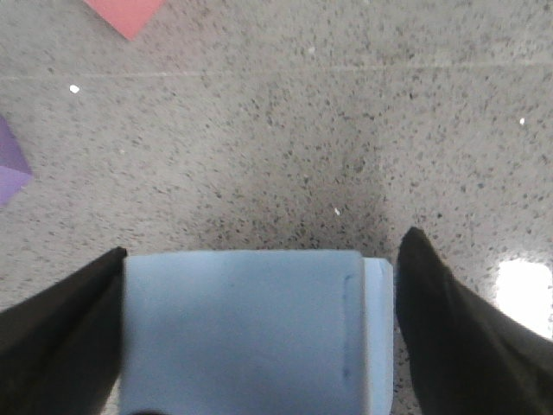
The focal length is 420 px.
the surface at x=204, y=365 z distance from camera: 3.4 in
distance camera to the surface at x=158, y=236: 9.7 in
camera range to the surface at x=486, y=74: 8.4 in
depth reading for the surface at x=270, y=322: 3.4 in
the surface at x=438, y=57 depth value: 8.8 in
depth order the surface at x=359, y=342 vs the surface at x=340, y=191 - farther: the surface at x=340, y=191
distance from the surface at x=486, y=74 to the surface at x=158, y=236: 7.7 in
